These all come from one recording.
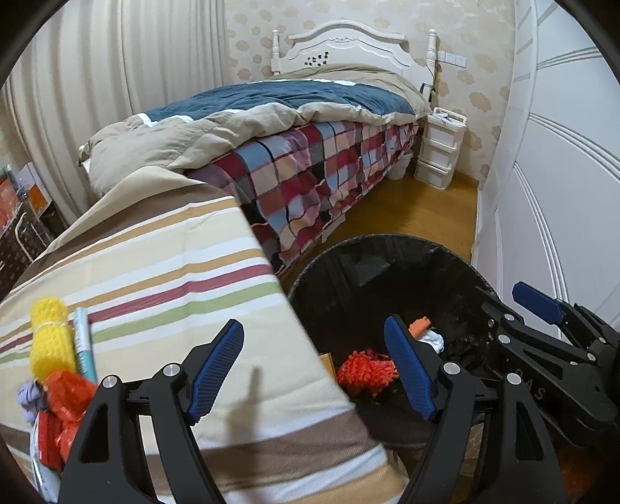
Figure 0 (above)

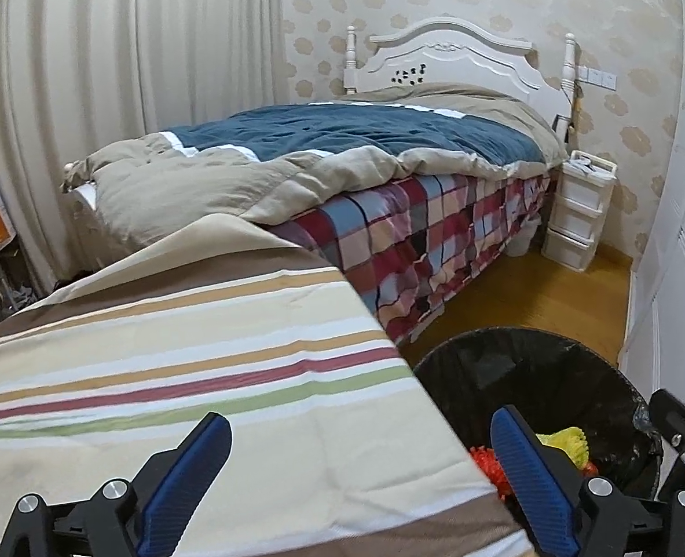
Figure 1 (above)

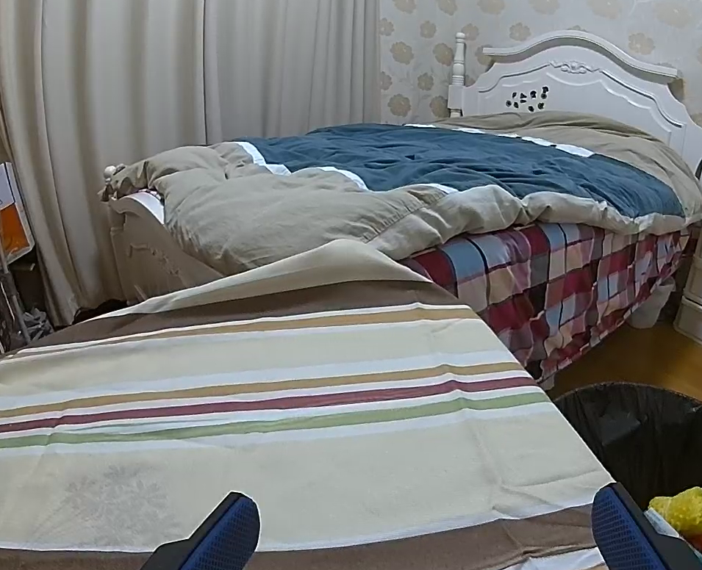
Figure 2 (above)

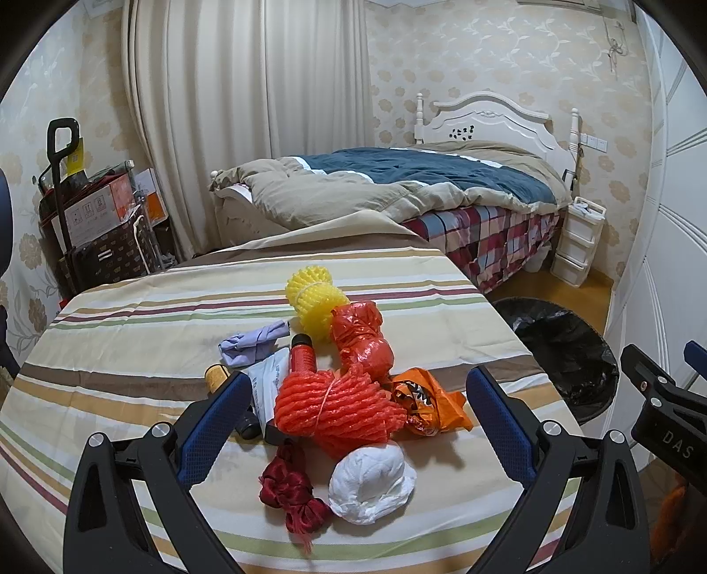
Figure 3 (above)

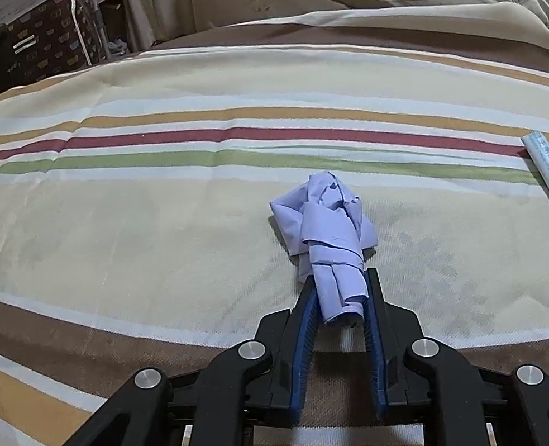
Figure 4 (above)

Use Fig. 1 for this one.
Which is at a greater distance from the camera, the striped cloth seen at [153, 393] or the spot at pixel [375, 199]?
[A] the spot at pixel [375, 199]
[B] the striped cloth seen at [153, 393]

A

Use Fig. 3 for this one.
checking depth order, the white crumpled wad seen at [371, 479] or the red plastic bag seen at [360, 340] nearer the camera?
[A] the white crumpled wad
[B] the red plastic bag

A

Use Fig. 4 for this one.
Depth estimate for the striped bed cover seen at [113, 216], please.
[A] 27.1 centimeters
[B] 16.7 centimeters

B

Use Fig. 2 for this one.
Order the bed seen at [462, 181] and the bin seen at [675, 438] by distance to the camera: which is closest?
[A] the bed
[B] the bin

B

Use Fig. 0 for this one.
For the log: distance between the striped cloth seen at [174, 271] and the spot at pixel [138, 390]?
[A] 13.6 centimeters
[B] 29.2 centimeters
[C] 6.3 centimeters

A

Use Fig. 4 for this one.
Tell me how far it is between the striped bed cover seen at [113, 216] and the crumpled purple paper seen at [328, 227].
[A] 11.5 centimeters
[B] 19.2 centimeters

A

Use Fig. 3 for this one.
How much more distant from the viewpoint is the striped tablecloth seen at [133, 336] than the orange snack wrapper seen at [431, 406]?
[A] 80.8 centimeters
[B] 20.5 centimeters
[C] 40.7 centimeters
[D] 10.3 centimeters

D

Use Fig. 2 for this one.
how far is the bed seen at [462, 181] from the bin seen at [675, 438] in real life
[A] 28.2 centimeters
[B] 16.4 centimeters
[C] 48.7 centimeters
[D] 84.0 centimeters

C

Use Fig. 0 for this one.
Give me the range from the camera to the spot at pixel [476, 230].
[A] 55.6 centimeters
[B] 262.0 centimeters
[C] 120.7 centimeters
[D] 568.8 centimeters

C

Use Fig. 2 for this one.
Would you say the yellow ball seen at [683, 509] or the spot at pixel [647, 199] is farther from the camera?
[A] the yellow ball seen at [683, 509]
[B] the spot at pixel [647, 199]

B

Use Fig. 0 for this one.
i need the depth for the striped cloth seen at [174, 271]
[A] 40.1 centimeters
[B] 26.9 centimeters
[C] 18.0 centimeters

C

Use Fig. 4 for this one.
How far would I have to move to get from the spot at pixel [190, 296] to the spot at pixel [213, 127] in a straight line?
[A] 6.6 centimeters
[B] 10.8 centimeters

B

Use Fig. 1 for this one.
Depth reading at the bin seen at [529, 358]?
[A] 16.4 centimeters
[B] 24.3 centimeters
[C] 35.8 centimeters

C

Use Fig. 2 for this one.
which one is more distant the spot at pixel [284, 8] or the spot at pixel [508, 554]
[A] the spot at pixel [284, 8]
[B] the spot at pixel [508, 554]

A

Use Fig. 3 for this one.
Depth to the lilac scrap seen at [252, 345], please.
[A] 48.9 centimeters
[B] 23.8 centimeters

B

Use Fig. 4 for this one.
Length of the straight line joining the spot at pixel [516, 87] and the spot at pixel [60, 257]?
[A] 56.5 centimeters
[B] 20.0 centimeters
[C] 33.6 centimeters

C

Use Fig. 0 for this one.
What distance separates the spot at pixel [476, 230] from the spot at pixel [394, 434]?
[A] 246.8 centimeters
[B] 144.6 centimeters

B

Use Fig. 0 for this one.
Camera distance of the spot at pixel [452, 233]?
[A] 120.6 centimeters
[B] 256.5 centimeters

A

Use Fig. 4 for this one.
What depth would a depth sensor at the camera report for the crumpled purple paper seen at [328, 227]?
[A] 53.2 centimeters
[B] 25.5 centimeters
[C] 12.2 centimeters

C

